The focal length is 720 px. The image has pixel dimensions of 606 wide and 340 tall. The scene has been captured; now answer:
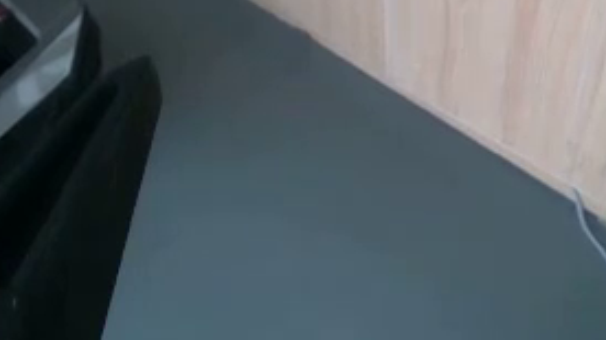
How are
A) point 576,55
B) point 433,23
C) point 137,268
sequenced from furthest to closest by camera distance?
1. point 137,268
2. point 433,23
3. point 576,55

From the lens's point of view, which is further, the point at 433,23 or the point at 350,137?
the point at 350,137

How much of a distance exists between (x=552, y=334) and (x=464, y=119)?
1.044 feet

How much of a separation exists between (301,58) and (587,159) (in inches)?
19.93

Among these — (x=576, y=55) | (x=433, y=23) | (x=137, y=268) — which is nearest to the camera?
(x=576, y=55)

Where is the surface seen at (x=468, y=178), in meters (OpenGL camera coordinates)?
(0.250, -0.013, -1.066)

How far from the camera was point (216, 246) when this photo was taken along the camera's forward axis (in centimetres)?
106.1

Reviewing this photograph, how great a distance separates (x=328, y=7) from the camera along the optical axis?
3.622ft

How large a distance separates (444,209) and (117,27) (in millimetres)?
672

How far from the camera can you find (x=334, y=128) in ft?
3.734

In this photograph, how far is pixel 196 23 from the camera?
4.221ft

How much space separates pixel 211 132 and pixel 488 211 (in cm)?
44.7

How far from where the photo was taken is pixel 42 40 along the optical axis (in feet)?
3.372

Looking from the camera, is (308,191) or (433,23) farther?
(308,191)

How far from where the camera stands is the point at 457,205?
104.8 cm

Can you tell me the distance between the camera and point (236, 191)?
110.4 centimetres

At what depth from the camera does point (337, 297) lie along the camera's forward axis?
1.003 m

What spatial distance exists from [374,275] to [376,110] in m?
0.275

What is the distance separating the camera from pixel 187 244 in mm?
1070

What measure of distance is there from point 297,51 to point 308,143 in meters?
0.188

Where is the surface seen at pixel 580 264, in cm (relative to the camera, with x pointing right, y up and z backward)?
(38.7, -13.0, -98.9)

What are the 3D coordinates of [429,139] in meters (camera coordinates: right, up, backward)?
(0.199, 0.047, -1.108)
